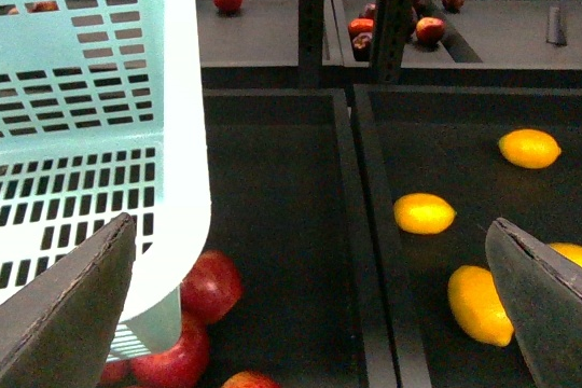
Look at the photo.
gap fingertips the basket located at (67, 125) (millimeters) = 392
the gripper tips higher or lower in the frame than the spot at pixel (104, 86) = lower
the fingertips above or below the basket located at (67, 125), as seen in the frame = below
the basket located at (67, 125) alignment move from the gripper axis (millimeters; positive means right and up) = (-216, -135)
